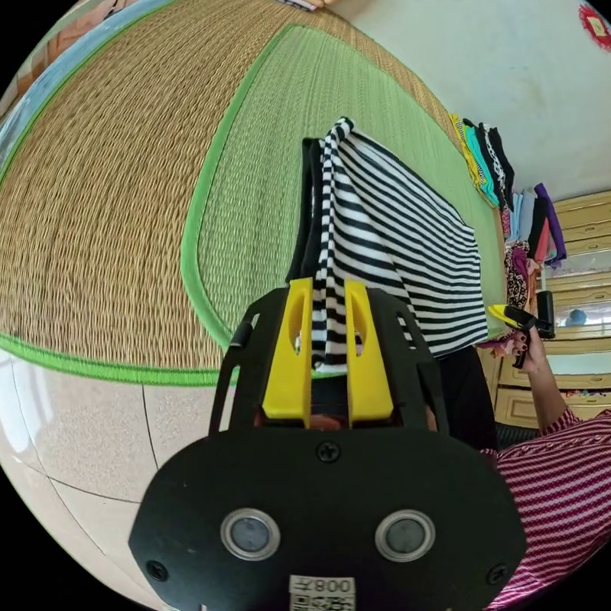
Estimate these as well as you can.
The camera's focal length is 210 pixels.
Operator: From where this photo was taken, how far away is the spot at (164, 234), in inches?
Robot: approximately 6.9 in
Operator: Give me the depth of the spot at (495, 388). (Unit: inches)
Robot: approximately 53.8 in
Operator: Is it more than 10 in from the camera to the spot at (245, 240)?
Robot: no
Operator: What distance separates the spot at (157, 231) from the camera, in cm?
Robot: approximately 17.3 cm
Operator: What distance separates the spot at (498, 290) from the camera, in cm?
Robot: approximately 79.4 cm
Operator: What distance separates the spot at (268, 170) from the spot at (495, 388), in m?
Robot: approximately 2.271 m
